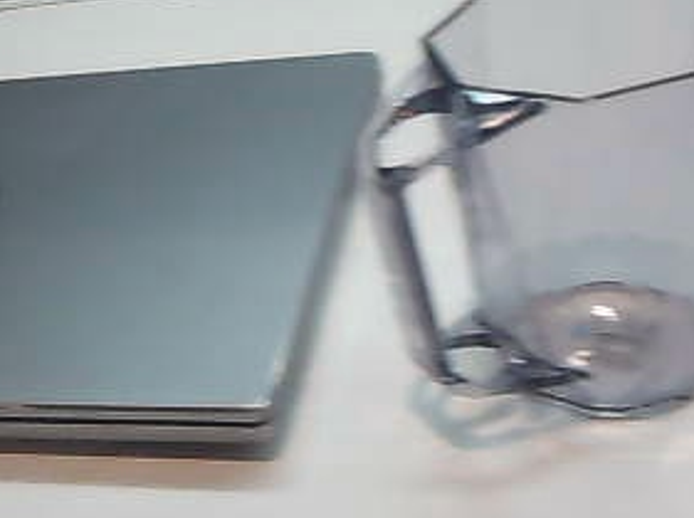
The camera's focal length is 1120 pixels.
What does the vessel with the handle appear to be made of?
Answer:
Clear glass or plastic
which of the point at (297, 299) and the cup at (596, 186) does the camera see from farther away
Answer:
the point at (297, 299)
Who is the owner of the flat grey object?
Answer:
Cannot be determined from the photo
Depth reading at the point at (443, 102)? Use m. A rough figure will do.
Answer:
approximately 0.27 m
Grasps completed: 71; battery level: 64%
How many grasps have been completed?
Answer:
A total of 71 grasps have been completed.
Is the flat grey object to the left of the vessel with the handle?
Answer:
Yes, the flat grey object is to the left of the vessel.
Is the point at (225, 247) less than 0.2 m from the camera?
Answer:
no
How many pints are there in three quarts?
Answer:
Six pints
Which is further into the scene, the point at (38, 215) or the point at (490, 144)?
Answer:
the point at (38, 215)
